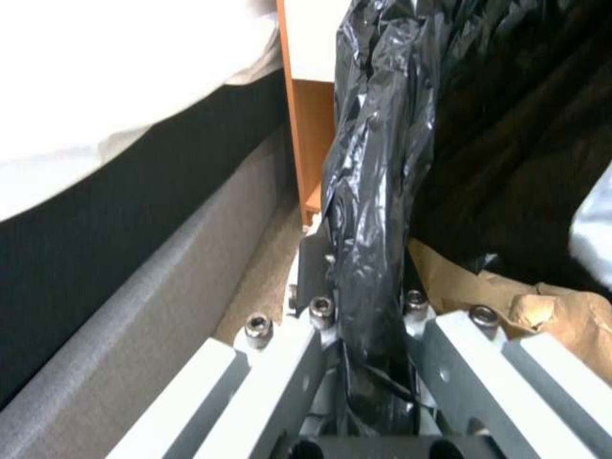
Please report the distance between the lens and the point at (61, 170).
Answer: Approximately 11.2 inches.
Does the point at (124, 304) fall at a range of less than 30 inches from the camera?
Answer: Yes.
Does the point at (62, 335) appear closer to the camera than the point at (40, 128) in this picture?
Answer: No.
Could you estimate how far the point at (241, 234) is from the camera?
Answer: Approximately 23.1 inches.
